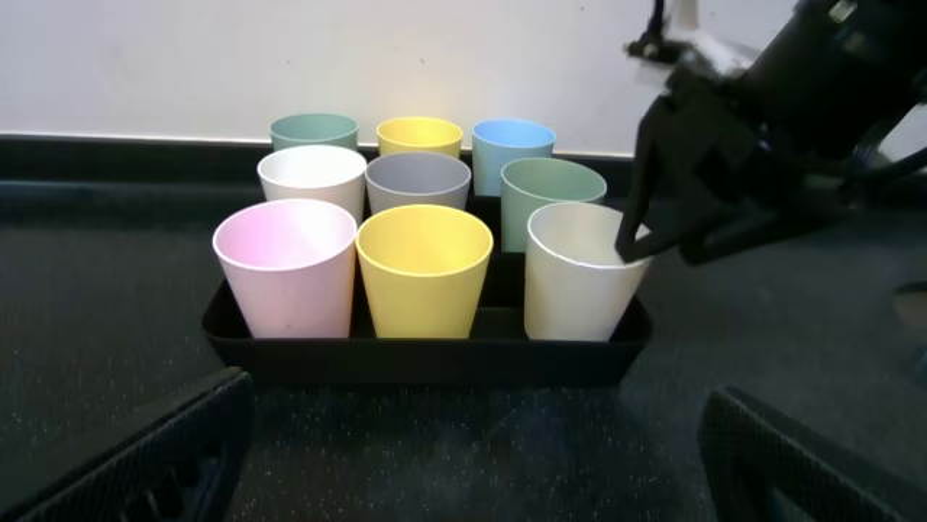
[request] teleop here, will the pink cup at 281,241 fit between the pads at 1.2 inches open?
[reply] no
[request] How far off is the pink cup at 281,241 from whoever took this picture? Round it. Reply in plain English.
[reply] 11 inches from the camera.
[request] Quick one: depth of the yellow cup at 423,241? Round it. Reply in plain English.
[reply] About 11 inches from the camera.
